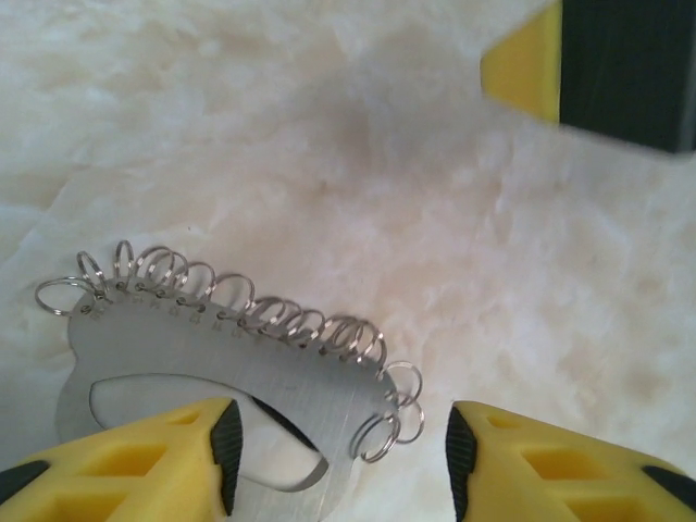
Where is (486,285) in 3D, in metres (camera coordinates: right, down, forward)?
(0.084, 0.012, 0.245)

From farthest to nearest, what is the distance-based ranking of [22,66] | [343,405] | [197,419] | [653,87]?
[22,66] > [343,405] > [653,87] > [197,419]

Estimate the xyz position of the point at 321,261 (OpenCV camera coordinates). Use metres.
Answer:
(-0.010, -0.002, 0.230)

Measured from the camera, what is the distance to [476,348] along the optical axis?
0.226 m

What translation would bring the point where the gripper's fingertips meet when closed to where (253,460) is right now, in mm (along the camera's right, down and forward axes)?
(-37, 49, 86)

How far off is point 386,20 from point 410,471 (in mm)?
326

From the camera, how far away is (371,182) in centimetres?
26.2

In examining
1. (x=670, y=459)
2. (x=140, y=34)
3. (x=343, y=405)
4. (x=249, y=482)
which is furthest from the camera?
(x=140, y=34)

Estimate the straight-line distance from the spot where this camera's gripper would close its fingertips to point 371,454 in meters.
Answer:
0.110

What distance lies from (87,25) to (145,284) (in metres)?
0.188

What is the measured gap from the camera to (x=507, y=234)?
0.266 metres

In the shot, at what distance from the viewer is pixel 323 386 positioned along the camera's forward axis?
20.0 centimetres

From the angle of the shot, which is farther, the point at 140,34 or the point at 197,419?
the point at 140,34

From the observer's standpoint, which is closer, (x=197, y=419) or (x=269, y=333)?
(x=197, y=419)

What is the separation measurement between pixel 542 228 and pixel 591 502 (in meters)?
0.241

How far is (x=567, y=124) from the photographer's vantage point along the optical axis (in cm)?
12.8

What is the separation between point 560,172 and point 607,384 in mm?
149

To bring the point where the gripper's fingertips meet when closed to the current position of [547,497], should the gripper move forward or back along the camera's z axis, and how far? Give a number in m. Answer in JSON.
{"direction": "back", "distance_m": 0.037}

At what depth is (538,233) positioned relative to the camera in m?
0.272

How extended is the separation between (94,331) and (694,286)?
0.357 metres

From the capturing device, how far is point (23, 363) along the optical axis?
0.583 feet

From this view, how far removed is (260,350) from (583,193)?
0.811 ft

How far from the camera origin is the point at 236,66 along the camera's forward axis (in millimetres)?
282

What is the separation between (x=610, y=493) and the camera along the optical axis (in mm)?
59

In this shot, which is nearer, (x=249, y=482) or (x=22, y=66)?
(x=249, y=482)

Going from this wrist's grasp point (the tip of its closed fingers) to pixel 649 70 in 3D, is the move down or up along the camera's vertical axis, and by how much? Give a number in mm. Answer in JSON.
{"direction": "up", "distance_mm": 86}

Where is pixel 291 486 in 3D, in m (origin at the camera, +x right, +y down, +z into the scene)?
(-0.020, 0.093, 0.179)
